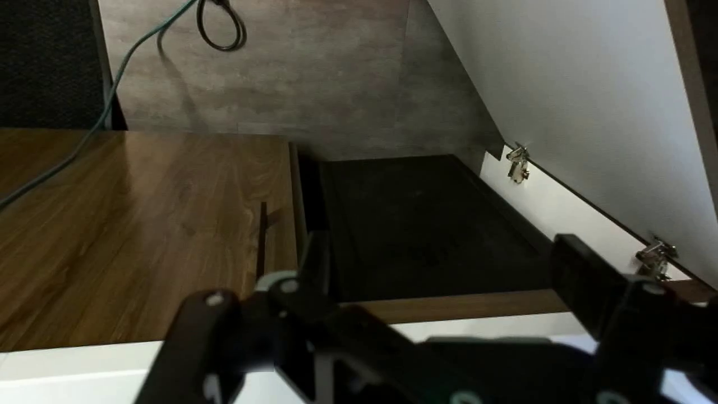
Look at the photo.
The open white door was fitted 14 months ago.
Say which is more distant from the camera: the point at 47,293 or the hinges at 518,163.
hinges at 518,163

Compute the depth difference, the point at 530,169 minus the point at 590,221. [m] Just the number.
0.191

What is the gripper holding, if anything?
Nothing that can be seen.

Distance between the point at 325,152 and the point at 105,111 please
[m] Just the number.
0.568

Is the point at 325,152 out past 2 metres from the camera?
nope

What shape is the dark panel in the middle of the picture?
It is a flat, roughly rectangular panel.

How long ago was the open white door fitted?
It was fitted 14 months ago.

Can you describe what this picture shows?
A black gripper is in front of a cabinet with a wood-grain surface on the left, a dark panel in the middle and an open white door with metal hinges on the right, with a cable at the upper left.

